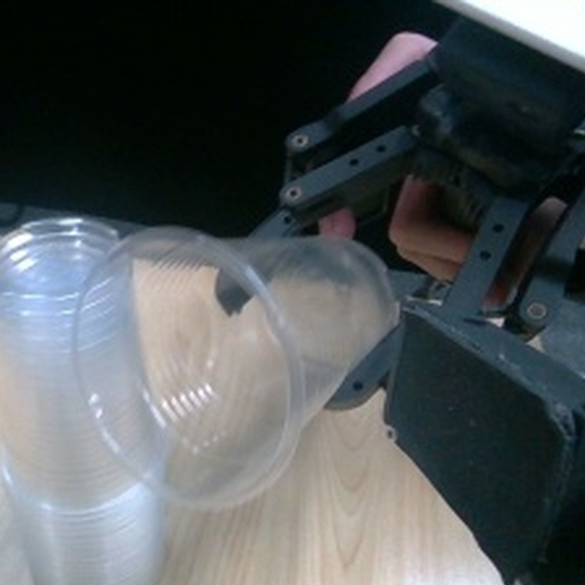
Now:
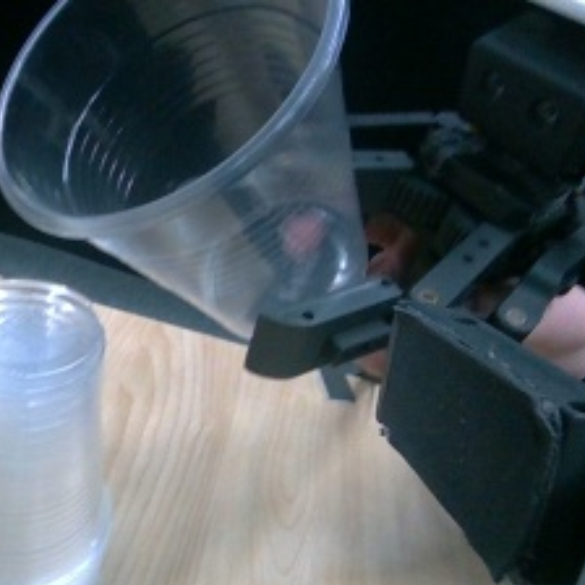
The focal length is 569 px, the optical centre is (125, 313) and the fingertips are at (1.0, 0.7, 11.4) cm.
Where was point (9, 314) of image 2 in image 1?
[37, 253]
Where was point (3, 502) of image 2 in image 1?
[60, 422]
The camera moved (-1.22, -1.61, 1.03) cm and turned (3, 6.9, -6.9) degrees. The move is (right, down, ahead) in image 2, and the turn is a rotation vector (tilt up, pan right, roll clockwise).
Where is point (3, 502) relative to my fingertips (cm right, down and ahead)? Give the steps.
Same point in image 1: (60, 422)
Lens distortion: small
Corrected for the turn = (60, 422) rotated by (-3, -6.9, 6.9) degrees = (-27, 443)
Disparity in y = 443 - 502 = -59 px
Pixels from centre = 443 - 313 = 130 px
Depth = (focal length * move down - pixels from centre * move ahead) / disparity = (569 * (-1.61) - 130 * 1.03) / (-59) = (-916.09 - 133.9) / (-59) = -1049.99 / (-59) = 17.8 cm
Right of the camera = (x - centre x) * depth / focal length = (3 - 125) * 17.8 / 569 = -3.8 cm
Down from the camera = (y - centre y) * depth / focal length = (502 - 313) * 17.8 / 569 = 5.9 cm
From the fingertips = (right, down, depth) - fingertips = (-3.8, 5.9, 17.8) - (1.0, 0.7, 11.4) = (-4.8, 5.2, 6.4) cm
Between the fingers? no
